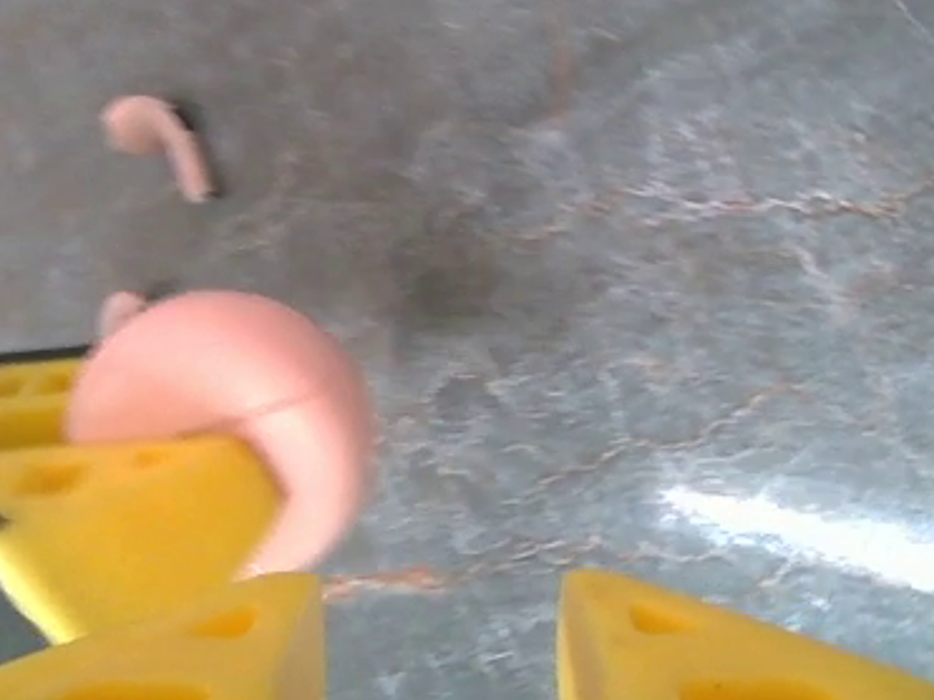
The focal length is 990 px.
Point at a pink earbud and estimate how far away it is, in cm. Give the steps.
Position in the image: (159, 134)
Edges: (110, 102), (213, 174)
Span in the image = √((213 - 110)² + (174 - 102)²) = 126 px
True span ≈ 3.1 cm
Distance from the camera = focal length · true span / span in the image = 990 · 3.1 / 126 = 24.4 cm
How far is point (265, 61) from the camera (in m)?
0.216
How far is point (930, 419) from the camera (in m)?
0.130
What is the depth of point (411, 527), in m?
0.216
